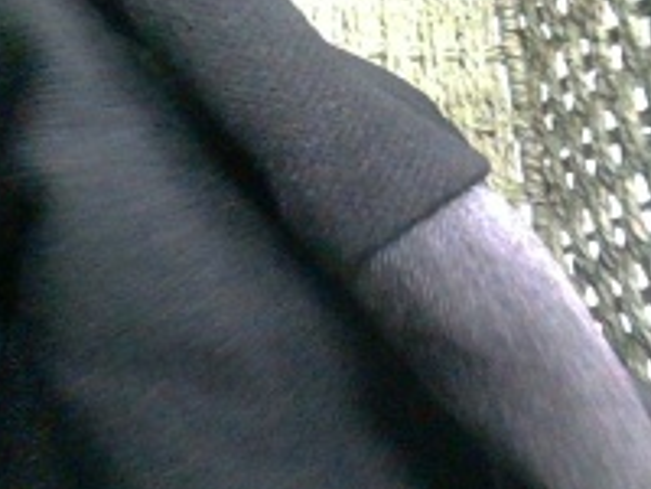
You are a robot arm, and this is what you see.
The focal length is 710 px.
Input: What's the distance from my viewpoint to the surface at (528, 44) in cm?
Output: approx. 21.7 centimeters
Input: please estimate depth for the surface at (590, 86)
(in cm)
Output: approx. 19.0 centimeters
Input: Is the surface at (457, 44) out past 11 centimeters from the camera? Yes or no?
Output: yes
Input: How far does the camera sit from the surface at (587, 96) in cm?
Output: approx. 19.2 centimeters
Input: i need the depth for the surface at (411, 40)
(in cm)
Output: approx. 21.6 centimeters
